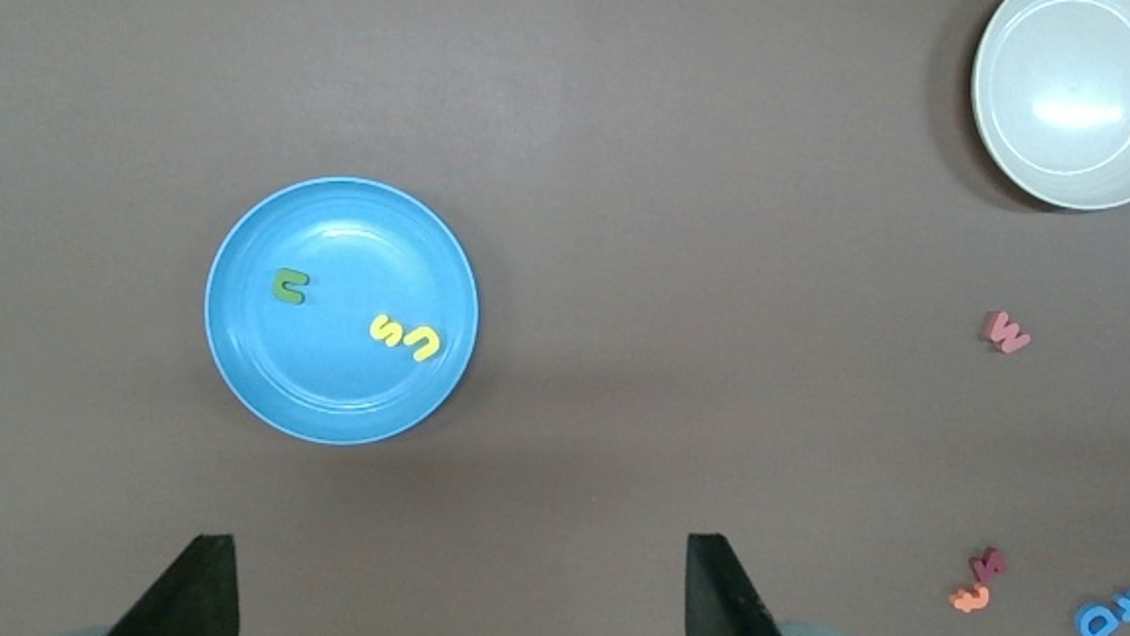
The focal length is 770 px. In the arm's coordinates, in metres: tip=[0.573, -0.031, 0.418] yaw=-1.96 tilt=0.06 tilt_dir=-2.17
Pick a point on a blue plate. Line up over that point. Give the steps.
Blue plate: pixel (341, 308)
Going straight down, the gripper lands at: (465, 292)
Offset right in the image ≈ -0.094 m
Offset up in the image ≈ -0.011 m
Image right, in the arm's axes = (cos(yaw), sin(yaw)) = (cos(-1.96), sin(-1.96)) = (-0.379, -0.925)
Image up, in the arm's axes = (-sin(yaw), cos(yaw)) = (0.925, -0.379)
Move = offset right · image right + offset up · image up = -0.094 · (-0.379, -0.925) + (-0.011) · (0.925, -0.379) = (0.025, 0.091) m
Target = tip + move = (0.573, -0.031) + (0.025, 0.091) = (0.598, 0.060) m
Distance to move = √(0.025² + 0.091²) = 0.094 m
Lined up before moving (within 0.02 m)? 0.094 ≥ 0.02, so no
